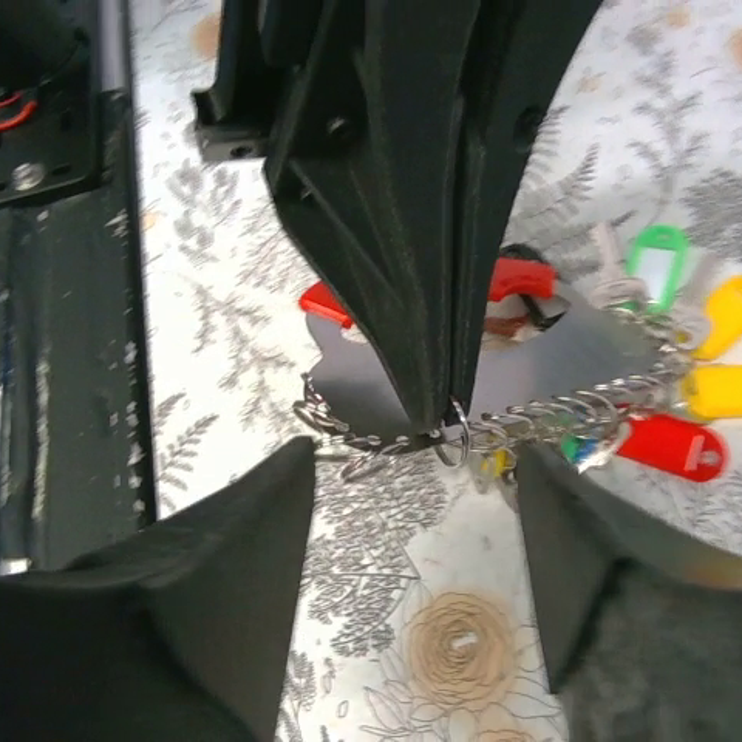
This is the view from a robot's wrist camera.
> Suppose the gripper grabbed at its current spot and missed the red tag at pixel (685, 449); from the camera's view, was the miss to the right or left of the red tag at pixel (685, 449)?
left
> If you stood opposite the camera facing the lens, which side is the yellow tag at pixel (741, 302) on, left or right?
left
